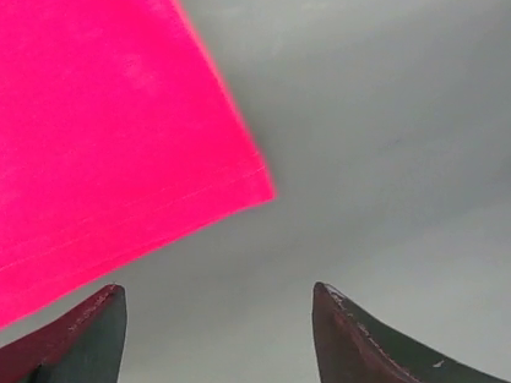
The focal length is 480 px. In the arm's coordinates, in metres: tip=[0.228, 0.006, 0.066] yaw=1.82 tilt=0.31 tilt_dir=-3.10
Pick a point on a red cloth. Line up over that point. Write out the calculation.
Red cloth: pixel (30, 126)
Spot straight below the gripper: (210, 208)
Error right in the picture ~ -0.063 m
Error up in the picture ~ 0.039 m
Picture right, in the arm's axes = (cos(yaw), sin(yaw)) = (cos(1.82), sin(1.82)) = (-0.247, 0.969)
Picture up, in the arm's axes = (-sin(yaw), cos(yaw)) = (-0.969, -0.247)
Move = error right * picture right + error up * picture up = -0.063 * (-0.247, 0.969) + 0.039 * (-0.969, -0.247) = (-0.022, -0.071) m
New position = tip + move = (0.228, 0.006) + (-0.022, -0.071) = (0.206, -0.065) m
Distance to move = sqrt((-0.022)**2 + (-0.071)**2) = 0.074 m
Lined up already (within 0.02 m)? 0.074 >= 0.02, so no
